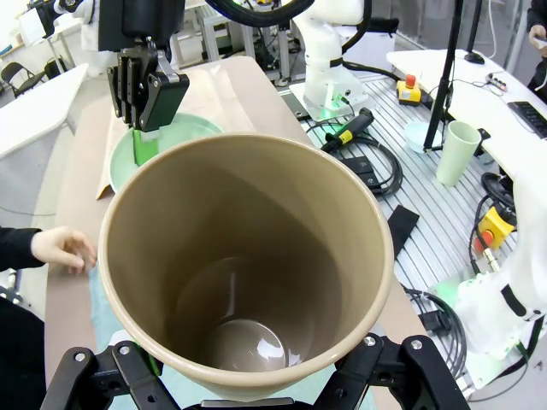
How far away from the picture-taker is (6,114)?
3.545ft

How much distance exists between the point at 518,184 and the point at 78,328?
0.683m

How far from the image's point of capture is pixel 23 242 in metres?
0.429

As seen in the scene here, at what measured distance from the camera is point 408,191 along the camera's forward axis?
719 millimetres

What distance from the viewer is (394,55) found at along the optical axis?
1.077 m

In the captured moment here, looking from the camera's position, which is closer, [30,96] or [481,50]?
[30,96]

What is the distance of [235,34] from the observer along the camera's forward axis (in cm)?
250.1

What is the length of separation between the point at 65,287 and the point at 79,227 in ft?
0.446

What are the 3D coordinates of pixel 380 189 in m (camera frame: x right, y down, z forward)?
(0.275, -0.054, 0.716)

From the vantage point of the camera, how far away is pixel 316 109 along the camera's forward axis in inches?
37.24

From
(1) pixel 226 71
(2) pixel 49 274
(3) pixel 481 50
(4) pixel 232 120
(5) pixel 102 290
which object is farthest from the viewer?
(3) pixel 481 50

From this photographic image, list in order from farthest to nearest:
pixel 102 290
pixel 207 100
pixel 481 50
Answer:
pixel 481 50, pixel 207 100, pixel 102 290

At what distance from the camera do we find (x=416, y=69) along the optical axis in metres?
0.992

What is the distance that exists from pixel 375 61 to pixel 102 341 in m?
2.574

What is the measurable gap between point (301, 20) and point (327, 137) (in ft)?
1.205

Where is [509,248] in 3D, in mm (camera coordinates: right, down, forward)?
(581, 90, 578)

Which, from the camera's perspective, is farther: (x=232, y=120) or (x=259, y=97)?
(x=259, y=97)

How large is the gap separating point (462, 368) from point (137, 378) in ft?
1.833

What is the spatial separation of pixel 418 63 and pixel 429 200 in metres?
0.669

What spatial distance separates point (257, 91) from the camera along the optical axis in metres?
0.795

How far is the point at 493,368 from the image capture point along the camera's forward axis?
0.415 metres

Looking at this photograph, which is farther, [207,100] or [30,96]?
[30,96]

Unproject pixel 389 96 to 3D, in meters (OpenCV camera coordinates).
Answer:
(0.431, -0.404, 0.988)
